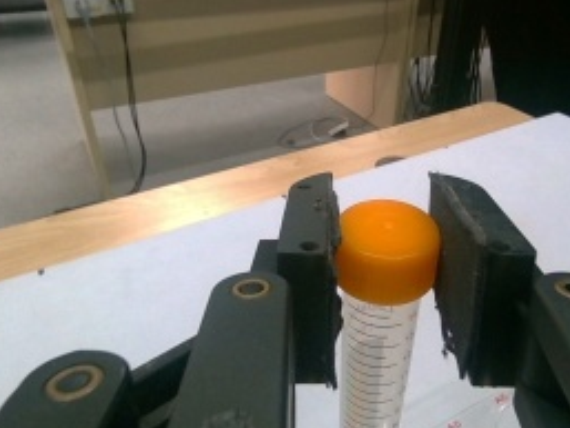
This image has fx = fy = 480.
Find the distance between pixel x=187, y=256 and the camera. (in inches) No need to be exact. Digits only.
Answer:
15
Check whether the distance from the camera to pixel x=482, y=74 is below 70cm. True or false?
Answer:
false
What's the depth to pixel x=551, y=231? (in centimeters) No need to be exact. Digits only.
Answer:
39
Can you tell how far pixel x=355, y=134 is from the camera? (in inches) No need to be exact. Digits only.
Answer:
81
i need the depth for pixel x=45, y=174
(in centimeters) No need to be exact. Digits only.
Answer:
190
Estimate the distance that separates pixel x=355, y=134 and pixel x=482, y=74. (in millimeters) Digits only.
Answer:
630
